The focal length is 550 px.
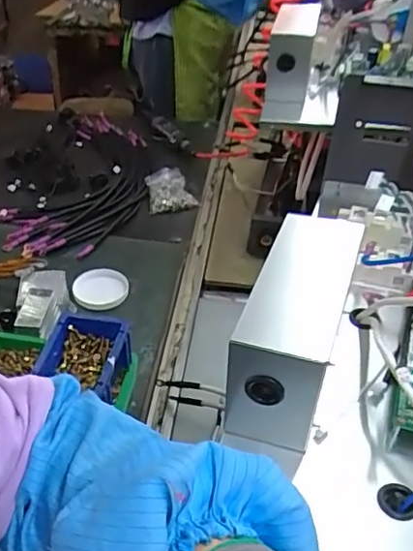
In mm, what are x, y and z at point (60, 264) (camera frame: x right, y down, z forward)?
(-281, -20, 1048)

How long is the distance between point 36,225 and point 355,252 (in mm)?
811

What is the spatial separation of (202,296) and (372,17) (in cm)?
61.4

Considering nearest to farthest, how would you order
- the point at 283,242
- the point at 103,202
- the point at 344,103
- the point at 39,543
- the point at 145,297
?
the point at 39,543 → the point at 283,242 → the point at 344,103 → the point at 145,297 → the point at 103,202

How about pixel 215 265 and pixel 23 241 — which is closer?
pixel 23 241

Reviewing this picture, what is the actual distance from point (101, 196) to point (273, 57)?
0.459m

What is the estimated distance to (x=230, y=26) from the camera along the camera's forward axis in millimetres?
1557

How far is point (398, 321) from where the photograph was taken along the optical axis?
57.0cm

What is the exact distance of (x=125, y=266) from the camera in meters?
1.047

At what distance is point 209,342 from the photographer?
1.081 metres

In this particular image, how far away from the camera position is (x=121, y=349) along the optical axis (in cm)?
75.5

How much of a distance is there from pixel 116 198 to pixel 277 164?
1.244ft

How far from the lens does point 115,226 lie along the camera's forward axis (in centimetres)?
118.9

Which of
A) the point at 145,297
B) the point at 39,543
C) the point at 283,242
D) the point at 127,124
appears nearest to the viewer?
the point at 39,543

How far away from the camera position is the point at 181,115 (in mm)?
1747

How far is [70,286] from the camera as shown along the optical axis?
98.2cm

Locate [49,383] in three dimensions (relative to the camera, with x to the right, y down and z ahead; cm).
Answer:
(-9.4, 6.5, 31.9)

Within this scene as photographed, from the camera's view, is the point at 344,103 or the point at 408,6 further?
the point at 408,6

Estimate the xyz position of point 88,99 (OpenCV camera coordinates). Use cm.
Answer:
(-53.8, -78.5, 256.5)

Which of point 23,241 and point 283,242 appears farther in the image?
point 23,241

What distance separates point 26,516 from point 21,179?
1.120m

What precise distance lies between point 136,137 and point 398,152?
875 mm

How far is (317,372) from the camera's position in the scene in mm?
395
